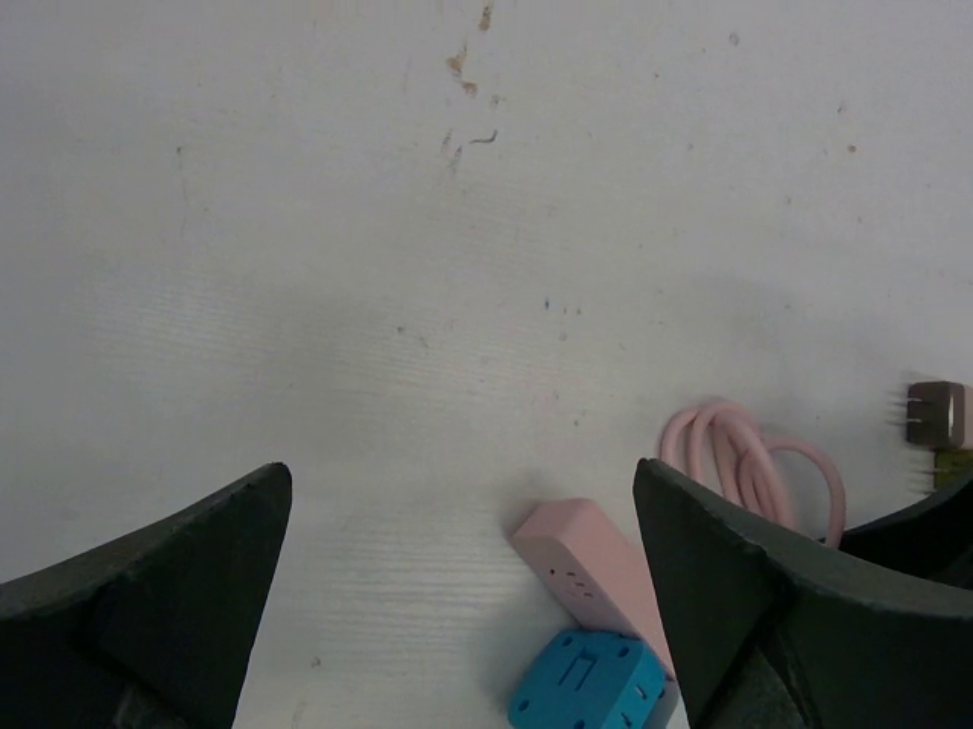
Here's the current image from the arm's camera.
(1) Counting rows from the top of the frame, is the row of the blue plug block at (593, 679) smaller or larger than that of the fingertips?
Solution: larger
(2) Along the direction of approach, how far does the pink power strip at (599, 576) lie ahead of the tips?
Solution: 2.4cm
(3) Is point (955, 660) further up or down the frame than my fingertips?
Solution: down
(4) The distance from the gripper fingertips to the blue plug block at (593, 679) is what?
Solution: 15.3cm
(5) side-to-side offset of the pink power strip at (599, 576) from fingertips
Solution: right: 5.3cm
